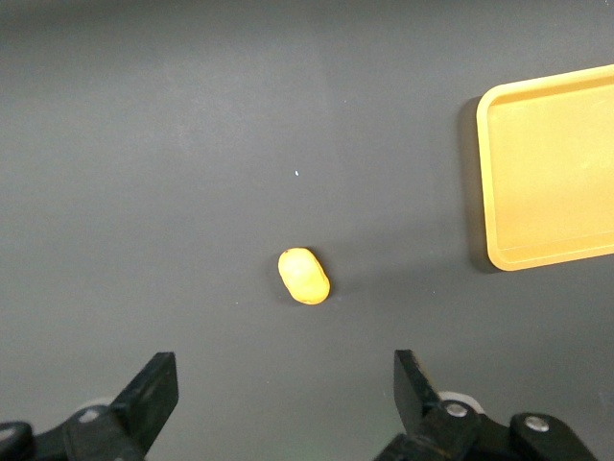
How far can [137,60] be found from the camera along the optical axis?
50.4 centimetres

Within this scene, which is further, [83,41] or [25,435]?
[83,41]

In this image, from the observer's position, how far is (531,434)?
93mm

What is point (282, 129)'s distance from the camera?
1.720 feet

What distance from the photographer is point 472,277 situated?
22.46 inches

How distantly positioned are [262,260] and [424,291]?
254mm

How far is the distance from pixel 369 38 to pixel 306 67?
0.308 feet

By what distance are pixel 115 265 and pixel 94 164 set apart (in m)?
0.15

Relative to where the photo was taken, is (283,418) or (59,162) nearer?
(59,162)

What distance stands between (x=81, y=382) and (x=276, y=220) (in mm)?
417

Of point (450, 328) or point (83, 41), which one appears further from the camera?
point (450, 328)

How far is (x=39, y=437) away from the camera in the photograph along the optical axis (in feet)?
0.34

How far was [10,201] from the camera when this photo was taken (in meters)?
0.54

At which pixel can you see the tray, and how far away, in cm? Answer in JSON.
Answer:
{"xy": [552, 173], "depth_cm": 53.6}

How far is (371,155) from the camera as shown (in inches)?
20.97

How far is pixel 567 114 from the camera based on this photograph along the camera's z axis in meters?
0.52

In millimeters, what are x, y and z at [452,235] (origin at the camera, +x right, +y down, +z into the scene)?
(214, 2, 557)

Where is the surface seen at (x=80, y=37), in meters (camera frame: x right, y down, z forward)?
(-0.310, -0.265, 0.498)

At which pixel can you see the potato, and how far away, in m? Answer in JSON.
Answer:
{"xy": [304, 275], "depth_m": 0.521}
